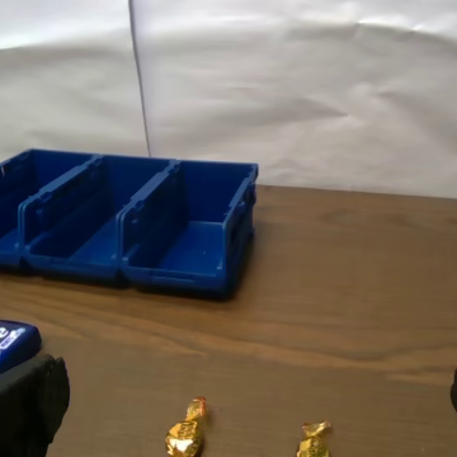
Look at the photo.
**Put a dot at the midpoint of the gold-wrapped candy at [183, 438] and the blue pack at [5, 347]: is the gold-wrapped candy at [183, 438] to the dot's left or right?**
Right

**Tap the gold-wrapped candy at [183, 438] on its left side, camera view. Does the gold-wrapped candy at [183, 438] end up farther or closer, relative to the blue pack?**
Farther

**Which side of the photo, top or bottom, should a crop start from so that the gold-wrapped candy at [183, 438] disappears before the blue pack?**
Bottom

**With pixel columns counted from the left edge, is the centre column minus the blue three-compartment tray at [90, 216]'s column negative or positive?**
Positive

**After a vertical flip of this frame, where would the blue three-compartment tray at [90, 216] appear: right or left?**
Left

